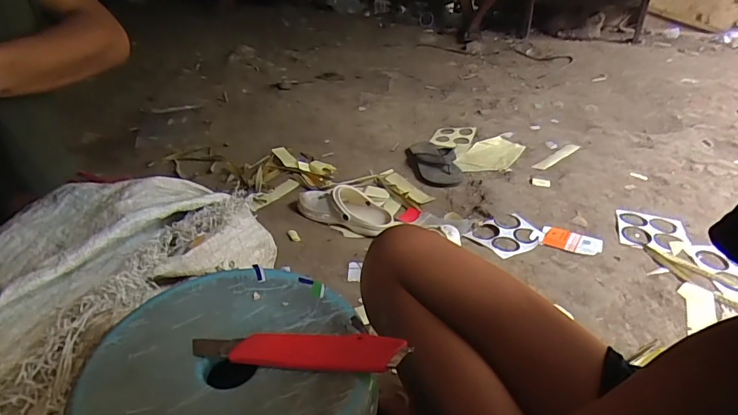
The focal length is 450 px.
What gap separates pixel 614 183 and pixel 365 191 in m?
0.626

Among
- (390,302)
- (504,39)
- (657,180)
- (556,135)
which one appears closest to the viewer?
(390,302)

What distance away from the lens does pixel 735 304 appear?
764 mm

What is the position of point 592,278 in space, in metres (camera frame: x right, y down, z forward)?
(0.416, 0.133, 0.829)

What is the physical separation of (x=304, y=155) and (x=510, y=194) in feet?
2.085

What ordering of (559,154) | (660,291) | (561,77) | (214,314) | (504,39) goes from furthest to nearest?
(504,39) → (561,77) → (559,154) → (660,291) → (214,314)

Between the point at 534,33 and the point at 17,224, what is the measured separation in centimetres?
250.9

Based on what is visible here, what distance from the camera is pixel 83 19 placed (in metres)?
0.615

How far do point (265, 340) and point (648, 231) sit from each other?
0.897 metres

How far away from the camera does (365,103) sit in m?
1.738

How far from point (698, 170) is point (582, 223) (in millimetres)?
446

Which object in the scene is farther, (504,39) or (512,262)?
(504,39)

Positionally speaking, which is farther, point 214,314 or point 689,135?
point 689,135

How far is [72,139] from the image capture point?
1.486 meters

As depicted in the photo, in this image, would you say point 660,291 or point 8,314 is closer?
point 8,314

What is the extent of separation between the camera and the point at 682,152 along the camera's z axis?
1.239 m

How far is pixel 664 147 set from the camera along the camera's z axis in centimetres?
126.9

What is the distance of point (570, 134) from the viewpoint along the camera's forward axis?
4.681ft

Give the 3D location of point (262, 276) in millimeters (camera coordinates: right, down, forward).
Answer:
(-104, 67, 432)

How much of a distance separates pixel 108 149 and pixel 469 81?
143.3 centimetres

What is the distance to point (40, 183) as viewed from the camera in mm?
578

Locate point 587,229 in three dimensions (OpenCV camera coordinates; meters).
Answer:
(0.472, 0.048, 0.962)

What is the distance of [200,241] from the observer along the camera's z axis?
63.1 centimetres
